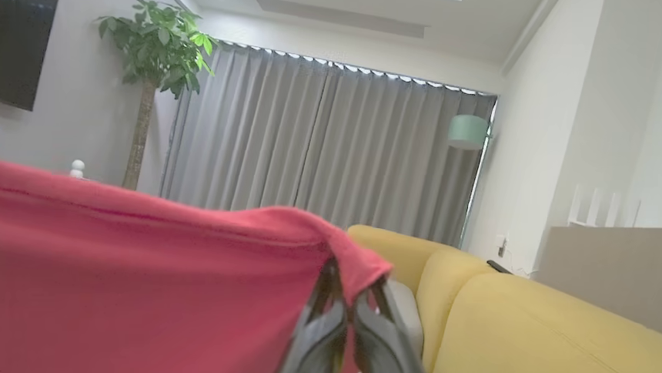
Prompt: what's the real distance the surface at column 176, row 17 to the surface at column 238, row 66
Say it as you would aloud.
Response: Eighty centimetres.

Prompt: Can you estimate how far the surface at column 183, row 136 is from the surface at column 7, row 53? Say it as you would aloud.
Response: One hundred seventy-four centimetres.

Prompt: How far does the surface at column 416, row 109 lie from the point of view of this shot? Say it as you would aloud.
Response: Three hundred fifty-two centimetres.

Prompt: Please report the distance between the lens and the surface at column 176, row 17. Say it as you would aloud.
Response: Three hundred sixteen centimetres.

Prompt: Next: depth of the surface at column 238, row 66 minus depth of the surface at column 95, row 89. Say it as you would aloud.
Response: Ninety-five centimetres.

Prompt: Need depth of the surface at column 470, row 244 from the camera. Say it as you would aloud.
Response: Two hundred eighty centimetres.

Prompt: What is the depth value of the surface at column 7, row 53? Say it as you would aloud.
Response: Two hundred twenty-one centimetres.

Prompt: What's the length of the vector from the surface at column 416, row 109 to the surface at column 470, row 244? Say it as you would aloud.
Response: One hundred thirty-seven centimetres.

